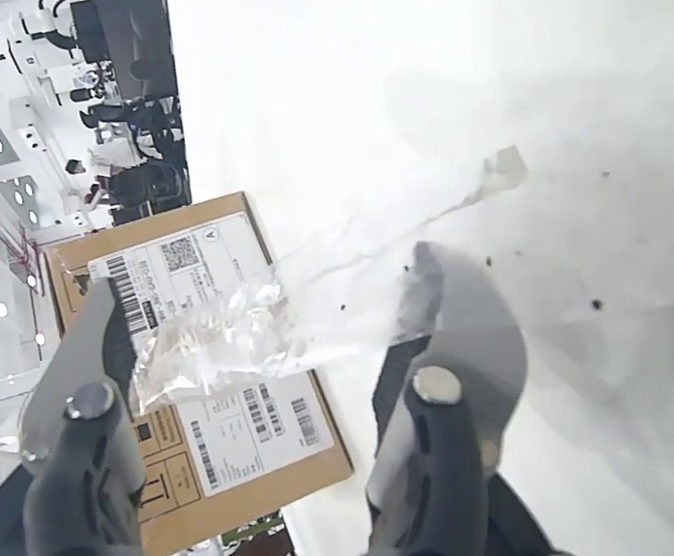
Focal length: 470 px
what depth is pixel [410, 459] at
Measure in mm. 80 millimeters.
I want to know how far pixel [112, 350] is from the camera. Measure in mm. 96 millimeters.
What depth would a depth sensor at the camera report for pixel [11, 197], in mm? 5713 millimeters.
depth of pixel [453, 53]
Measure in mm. 112 millimeters.
